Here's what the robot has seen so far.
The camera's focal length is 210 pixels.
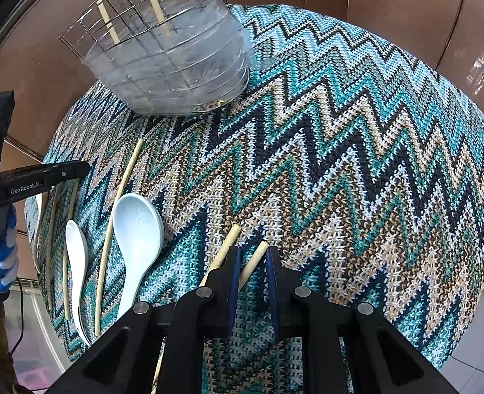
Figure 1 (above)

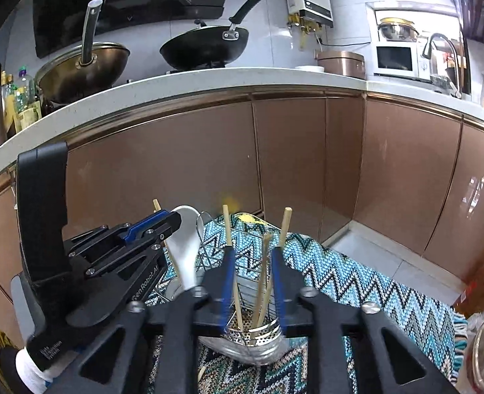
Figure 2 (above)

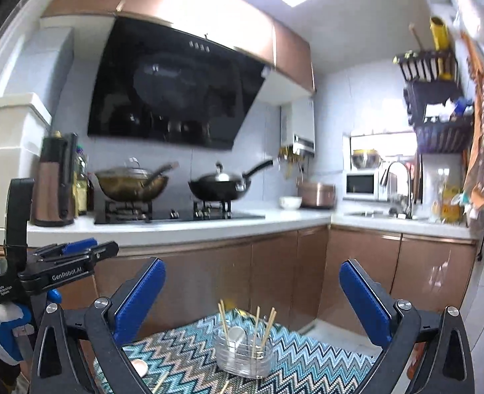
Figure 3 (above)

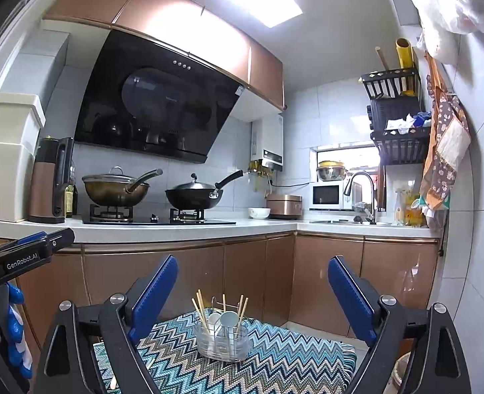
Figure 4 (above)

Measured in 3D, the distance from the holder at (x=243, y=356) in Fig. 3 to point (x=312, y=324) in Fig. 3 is 103 cm.
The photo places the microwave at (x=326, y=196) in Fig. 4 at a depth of 167 cm.
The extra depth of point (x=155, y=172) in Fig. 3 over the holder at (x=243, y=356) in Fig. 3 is 25 cm.
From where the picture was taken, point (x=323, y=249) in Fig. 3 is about 112 cm away.
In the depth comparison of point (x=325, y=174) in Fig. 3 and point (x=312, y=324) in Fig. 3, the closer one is point (x=312, y=324) in Fig. 3.
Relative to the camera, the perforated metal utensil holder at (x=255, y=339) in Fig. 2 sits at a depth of 15 cm.
